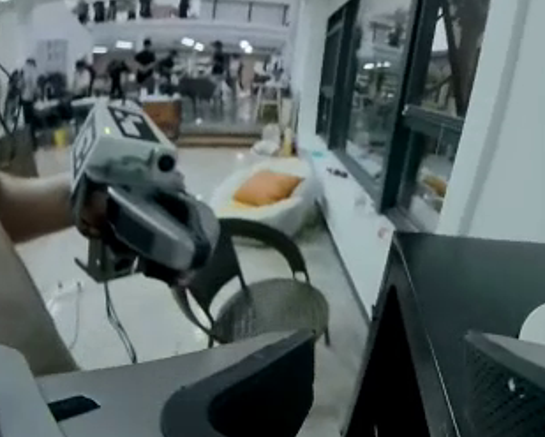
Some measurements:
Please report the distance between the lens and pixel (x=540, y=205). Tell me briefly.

Roughly 31.9 centimetres.

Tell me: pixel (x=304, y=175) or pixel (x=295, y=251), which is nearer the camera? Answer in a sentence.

That would be pixel (x=295, y=251).

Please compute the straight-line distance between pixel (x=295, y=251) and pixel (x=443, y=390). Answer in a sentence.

It's about 103.2 centimetres.

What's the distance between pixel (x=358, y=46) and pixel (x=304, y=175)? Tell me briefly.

Looks like 143.0 centimetres.

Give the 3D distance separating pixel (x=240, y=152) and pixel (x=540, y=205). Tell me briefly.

Approximately 412.2 centimetres.

